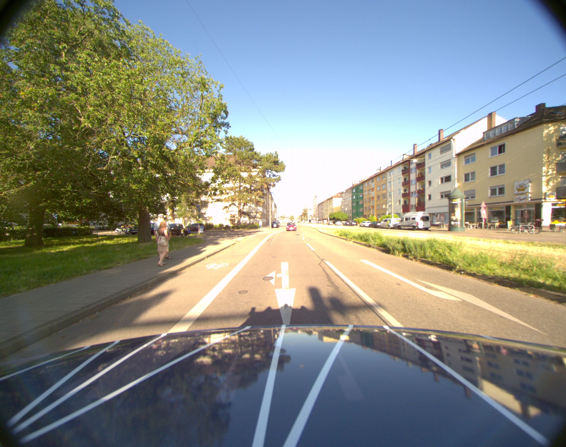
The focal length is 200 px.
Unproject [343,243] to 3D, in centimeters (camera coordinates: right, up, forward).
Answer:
(409, -119, 1375)

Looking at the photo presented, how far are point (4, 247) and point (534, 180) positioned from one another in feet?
164

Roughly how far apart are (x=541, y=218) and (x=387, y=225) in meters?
18.3

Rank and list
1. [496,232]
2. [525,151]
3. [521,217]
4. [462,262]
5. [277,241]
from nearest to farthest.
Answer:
[462,262] < [277,241] < [496,232] < [525,151] < [521,217]

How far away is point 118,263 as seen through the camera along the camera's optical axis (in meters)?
7.22

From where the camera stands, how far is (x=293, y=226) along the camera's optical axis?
3230 centimetres

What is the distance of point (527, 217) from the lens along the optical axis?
27.8 metres

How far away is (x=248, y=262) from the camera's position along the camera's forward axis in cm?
835

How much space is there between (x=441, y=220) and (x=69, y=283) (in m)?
47.4

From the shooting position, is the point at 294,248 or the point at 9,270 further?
the point at 294,248

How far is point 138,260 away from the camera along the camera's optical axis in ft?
26.6

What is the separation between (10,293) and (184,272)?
3571mm

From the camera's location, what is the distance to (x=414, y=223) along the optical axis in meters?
30.3

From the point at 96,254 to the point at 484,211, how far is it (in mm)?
40449

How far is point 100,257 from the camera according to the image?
26.6 ft

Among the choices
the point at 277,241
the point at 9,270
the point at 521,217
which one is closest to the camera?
the point at 9,270

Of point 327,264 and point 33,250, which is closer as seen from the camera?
point 327,264

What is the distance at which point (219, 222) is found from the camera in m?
52.5

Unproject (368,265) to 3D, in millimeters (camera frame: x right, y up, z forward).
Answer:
(2990, -1397, 7063)

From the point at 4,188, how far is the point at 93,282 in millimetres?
9026

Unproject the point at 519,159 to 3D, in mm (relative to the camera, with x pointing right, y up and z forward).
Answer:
(29753, 8328, 25154)

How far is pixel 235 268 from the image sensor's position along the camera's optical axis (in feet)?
24.2

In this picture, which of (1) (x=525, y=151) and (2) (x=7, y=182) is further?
(1) (x=525, y=151)
